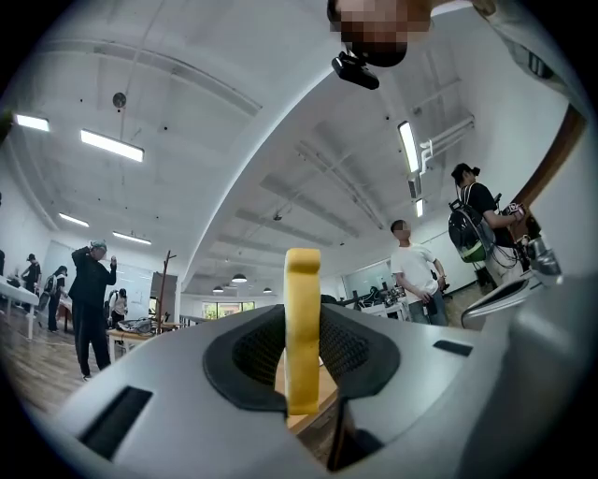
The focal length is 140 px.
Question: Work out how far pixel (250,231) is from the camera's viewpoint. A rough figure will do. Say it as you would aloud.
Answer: fifteen feet

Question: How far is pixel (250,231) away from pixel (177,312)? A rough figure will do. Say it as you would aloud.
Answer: thirteen feet

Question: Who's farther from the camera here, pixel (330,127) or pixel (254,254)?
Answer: pixel (254,254)

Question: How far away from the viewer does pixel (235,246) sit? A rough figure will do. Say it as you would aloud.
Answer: seventeen feet

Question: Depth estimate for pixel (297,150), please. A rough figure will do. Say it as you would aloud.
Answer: seven feet

